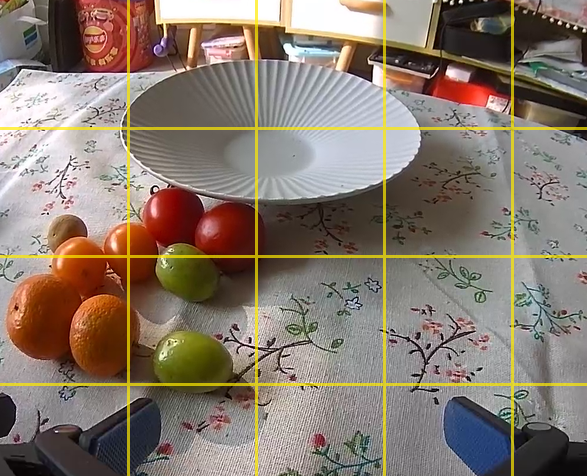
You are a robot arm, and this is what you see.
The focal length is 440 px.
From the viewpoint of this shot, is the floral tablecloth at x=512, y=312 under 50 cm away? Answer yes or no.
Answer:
Yes
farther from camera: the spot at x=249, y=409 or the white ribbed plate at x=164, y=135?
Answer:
The white ribbed plate at x=164, y=135 is farther.
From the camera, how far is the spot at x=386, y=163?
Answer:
About 27.2 cm from the camera.
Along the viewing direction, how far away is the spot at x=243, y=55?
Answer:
It's about 120.2 cm away.
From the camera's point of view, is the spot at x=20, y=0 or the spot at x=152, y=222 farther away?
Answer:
The spot at x=20, y=0.
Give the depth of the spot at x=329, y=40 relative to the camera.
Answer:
Roughly 113.8 cm.
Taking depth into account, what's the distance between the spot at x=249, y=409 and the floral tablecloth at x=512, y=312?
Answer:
I'd say 14.8 cm.
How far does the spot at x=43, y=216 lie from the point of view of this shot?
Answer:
Its depth is about 27.4 cm.
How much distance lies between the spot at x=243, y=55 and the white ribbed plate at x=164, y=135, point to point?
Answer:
Close to 102.0 cm.
